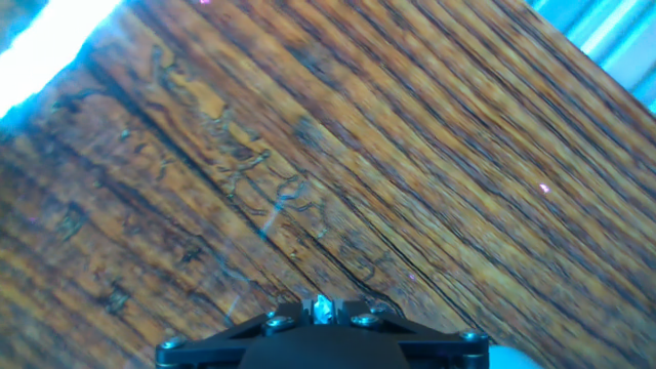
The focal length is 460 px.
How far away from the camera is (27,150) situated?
0.40 m

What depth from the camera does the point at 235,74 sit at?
40.0 centimetres

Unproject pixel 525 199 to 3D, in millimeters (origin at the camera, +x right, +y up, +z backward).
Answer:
(170, -17, -407)

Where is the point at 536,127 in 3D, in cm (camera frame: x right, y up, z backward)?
(17.8, 4.6, -40.2)

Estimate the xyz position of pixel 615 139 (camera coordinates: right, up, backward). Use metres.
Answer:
(0.246, 0.035, -0.403)

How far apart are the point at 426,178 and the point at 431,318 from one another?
0.408 ft

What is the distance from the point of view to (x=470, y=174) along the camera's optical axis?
0.41 metres

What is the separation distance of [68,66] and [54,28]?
0.03 metres

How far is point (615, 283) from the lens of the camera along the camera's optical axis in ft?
1.35

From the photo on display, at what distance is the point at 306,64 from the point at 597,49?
0.817 feet

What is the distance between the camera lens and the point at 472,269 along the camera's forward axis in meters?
0.41

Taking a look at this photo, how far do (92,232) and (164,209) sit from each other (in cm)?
6.5

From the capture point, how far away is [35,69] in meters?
0.40

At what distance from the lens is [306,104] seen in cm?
40.1

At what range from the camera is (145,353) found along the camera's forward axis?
413 millimetres

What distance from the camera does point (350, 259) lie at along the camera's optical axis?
0.41 meters

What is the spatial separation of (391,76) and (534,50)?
12.4cm

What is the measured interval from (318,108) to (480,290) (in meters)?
0.21
